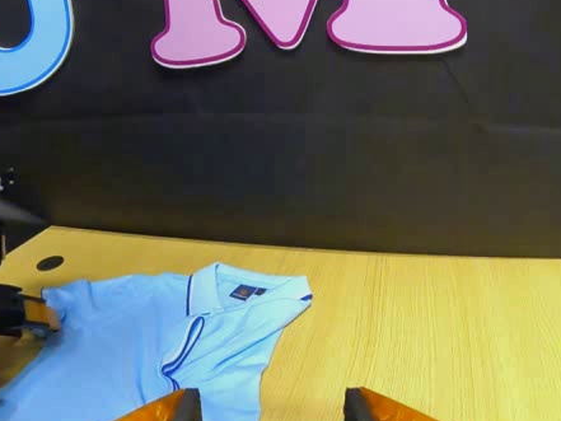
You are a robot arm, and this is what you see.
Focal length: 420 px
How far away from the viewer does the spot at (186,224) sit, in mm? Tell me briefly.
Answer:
The estimated depth of the spot at (186,224) from the camera is 661 mm.
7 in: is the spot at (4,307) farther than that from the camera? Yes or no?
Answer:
Yes
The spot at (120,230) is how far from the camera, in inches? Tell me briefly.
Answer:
The distance from the camera to the spot at (120,230) is 28.4 in.
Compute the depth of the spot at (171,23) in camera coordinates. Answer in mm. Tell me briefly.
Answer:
The camera sees the spot at (171,23) at a depth of 424 mm.
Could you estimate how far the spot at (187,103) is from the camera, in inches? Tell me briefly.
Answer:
In this image, the depth of the spot at (187,103) is roughly 19.5 in.
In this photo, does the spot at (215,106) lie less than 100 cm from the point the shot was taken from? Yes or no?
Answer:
Yes
